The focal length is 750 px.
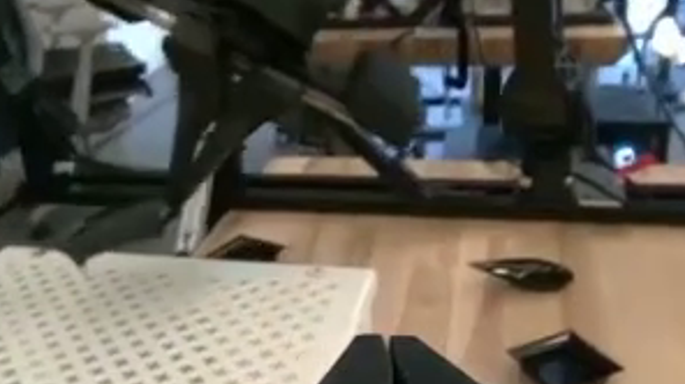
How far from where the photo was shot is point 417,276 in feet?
2.353

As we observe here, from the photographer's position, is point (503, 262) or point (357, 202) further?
point (357, 202)

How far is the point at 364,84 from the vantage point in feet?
1.203

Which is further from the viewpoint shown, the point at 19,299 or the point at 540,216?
the point at 540,216

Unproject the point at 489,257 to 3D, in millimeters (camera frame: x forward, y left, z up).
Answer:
(746, -145, -66)

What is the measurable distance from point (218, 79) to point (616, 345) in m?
0.399

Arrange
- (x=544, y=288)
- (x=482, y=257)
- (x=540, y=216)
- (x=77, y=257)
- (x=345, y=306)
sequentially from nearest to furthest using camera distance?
(x=345, y=306) → (x=77, y=257) → (x=544, y=288) → (x=482, y=257) → (x=540, y=216)

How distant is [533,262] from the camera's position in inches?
28.18

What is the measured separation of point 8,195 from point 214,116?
352.0 cm

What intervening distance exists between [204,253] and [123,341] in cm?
44.1

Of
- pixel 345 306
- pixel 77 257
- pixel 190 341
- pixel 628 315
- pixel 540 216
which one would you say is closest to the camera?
pixel 190 341

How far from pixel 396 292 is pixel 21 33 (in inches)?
21.37

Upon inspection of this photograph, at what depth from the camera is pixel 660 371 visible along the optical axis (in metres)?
0.561

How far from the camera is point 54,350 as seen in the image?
0.347 metres

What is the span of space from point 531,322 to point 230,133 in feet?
1.191

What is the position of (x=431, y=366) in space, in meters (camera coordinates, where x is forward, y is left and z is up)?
(0.092, -0.011, -0.022)

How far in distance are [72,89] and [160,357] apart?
8.816 ft

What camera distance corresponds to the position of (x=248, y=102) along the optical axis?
0.372m

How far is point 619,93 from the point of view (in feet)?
9.205

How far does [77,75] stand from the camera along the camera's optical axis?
2814mm

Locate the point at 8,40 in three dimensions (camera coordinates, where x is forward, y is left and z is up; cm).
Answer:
(84.9, 37.5, 16.9)

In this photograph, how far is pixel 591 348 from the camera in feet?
1.866

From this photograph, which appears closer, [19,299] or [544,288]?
[19,299]
